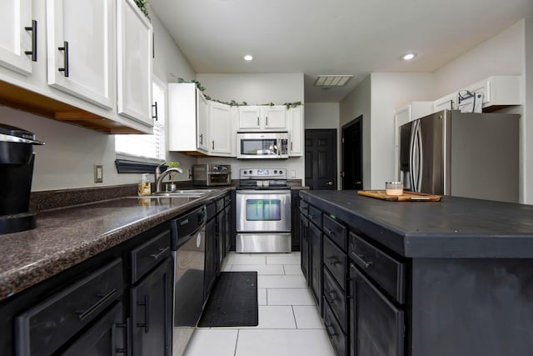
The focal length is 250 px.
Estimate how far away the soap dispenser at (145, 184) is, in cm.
212.3
